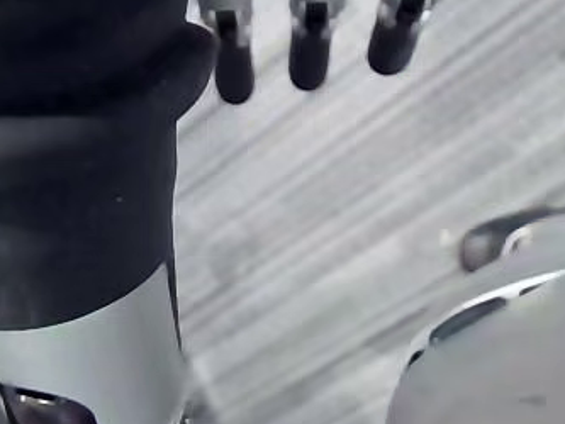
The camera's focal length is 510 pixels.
> What's the distance to point (280, 202) from the camera position? Reply in plain English.
About 66.7 centimetres from the camera.
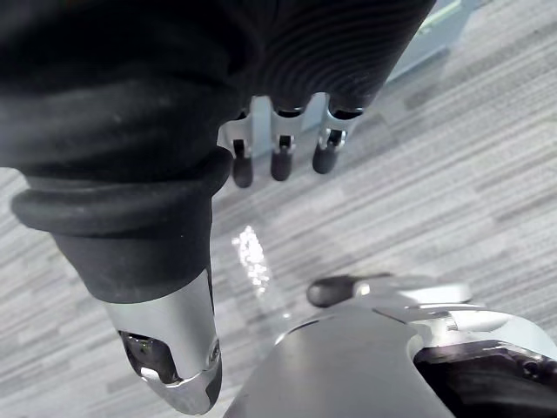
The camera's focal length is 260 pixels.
> What's the distance to point (250, 205) from the camera position? Reply in plain English.
About 64.9 centimetres from the camera.
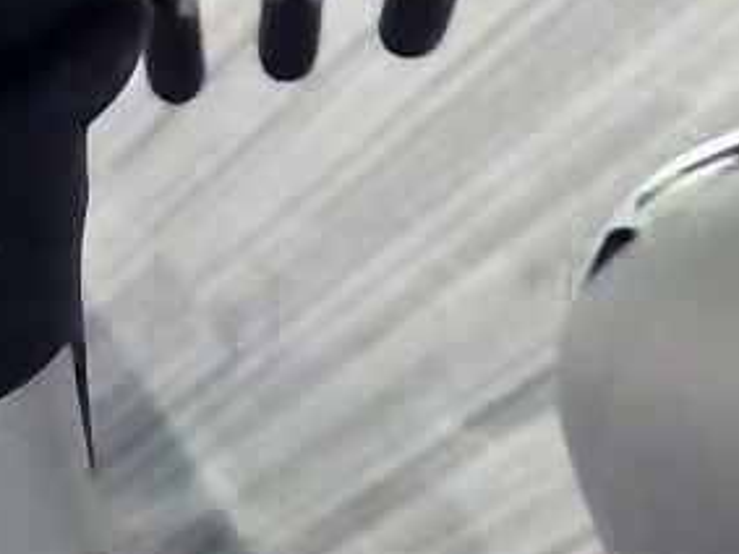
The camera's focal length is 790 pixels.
> What's the distance to point (510, 61) from the camera position? Reply in plain English.
About 60.9 centimetres from the camera.
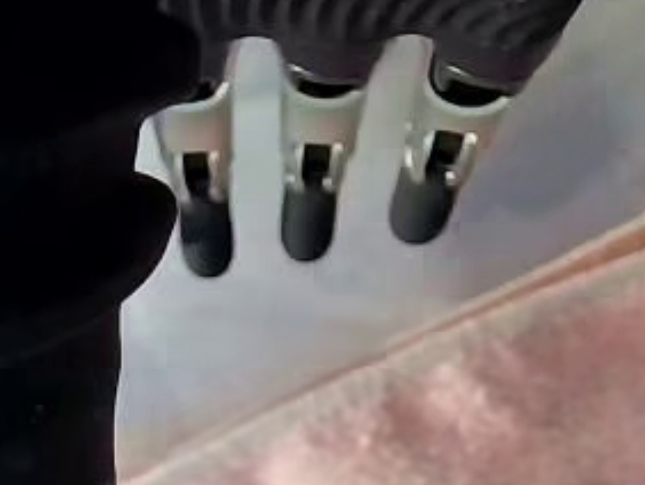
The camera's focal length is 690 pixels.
> What's the distance to point (568, 186) from the camera position? Reply in plain English.
About 25.5 centimetres from the camera.
